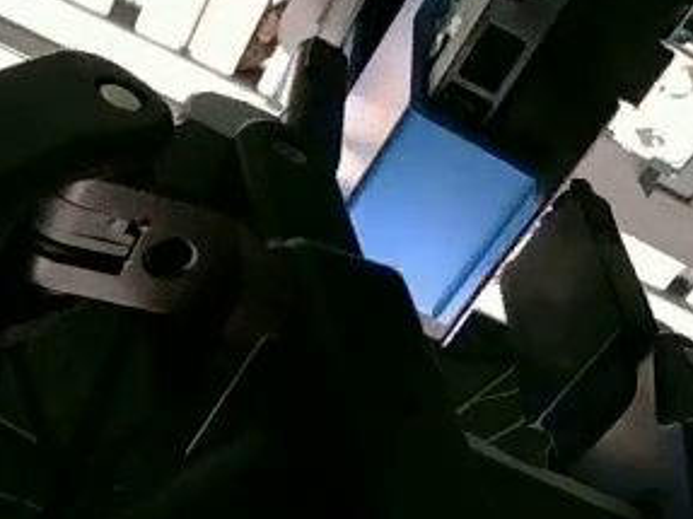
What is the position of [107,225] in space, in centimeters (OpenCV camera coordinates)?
(-2.5, -0.4, 10.1)

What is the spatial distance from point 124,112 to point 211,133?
0.014 meters

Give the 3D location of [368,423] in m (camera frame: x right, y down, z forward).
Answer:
(0.002, 0.013, 0.078)

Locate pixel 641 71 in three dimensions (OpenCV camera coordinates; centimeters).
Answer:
(3.7, -2.4, 11.9)

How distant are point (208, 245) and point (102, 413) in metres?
1.143

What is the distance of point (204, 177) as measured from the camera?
0.111 metres

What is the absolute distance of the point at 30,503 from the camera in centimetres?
152.6

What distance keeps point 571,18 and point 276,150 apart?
0.040 m

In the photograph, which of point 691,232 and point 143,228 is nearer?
point 143,228

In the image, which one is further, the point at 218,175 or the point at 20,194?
the point at 218,175

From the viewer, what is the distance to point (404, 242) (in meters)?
0.129

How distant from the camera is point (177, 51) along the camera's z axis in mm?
284

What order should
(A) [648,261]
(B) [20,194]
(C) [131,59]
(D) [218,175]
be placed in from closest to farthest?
(B) [20,194]
(D) [218,175]
(C) [131,59]
(A) [648,261]

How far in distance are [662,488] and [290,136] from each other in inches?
2.37

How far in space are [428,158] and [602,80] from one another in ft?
0.079

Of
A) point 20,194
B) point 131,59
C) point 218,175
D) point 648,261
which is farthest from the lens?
point 648,261

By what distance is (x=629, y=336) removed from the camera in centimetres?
12.5

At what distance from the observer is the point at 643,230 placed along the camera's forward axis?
0.298m

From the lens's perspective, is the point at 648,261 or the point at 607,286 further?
the point at 648,261

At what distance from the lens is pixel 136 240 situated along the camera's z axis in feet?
0.338

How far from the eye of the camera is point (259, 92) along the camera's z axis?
29.0cm

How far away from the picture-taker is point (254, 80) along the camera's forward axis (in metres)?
0.290
